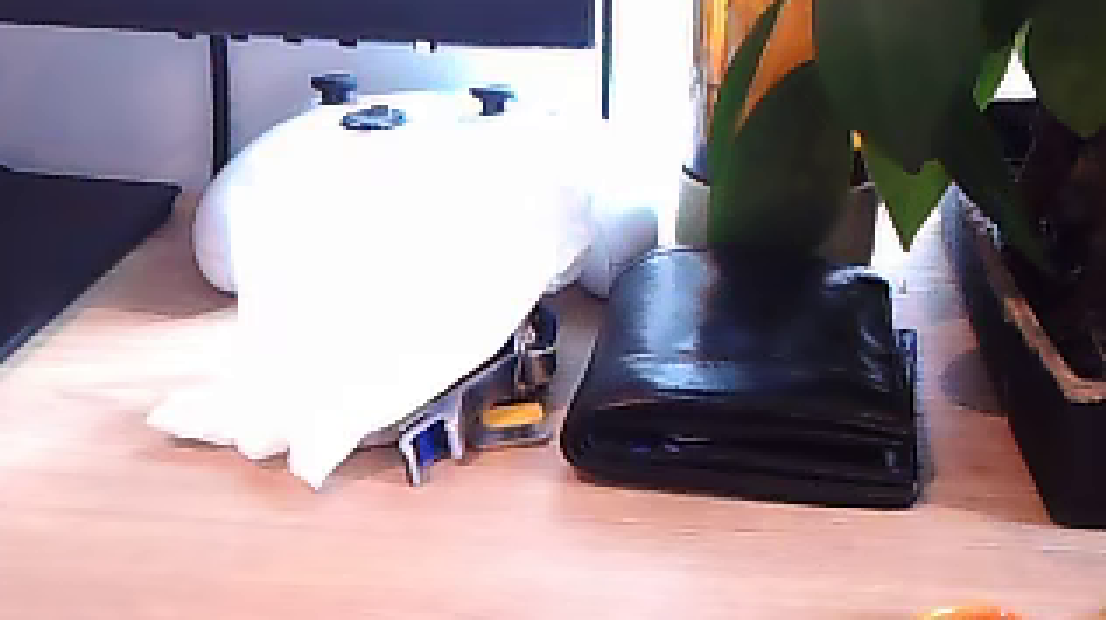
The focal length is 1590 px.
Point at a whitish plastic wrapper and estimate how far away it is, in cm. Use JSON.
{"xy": [397, 271], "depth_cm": 45.4}
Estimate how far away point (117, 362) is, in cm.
50.2
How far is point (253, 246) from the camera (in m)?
0.473
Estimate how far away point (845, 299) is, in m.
0.473
